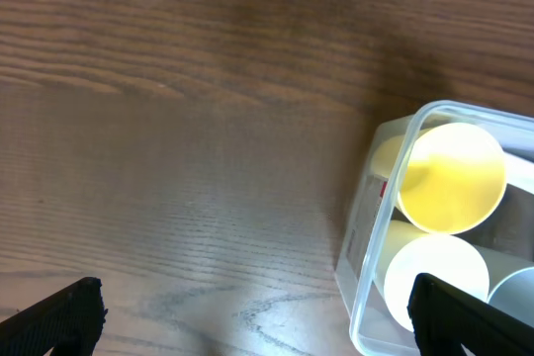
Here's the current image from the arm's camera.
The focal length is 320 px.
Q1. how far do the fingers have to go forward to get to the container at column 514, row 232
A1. 7.4 inches

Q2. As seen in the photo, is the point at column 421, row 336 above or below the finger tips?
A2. below

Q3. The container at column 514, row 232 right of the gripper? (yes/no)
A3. yes

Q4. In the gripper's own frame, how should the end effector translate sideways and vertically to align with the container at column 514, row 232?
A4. right: 10.3 inches, down: 4.5 inches

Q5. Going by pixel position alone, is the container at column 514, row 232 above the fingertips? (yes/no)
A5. yes

